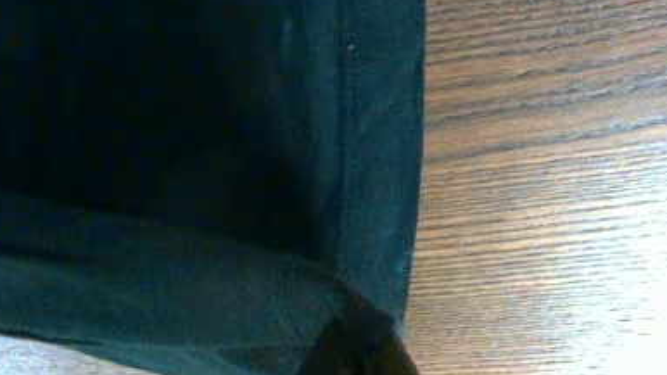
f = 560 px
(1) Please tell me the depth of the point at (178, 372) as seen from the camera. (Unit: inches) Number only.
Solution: 7.6
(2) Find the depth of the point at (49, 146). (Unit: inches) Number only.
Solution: 7.0
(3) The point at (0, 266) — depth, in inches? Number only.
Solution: 7.4
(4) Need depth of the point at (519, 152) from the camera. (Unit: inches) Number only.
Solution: 6.1
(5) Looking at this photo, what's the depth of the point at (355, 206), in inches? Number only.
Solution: 6.4
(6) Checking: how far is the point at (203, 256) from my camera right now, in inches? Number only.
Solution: 7.0
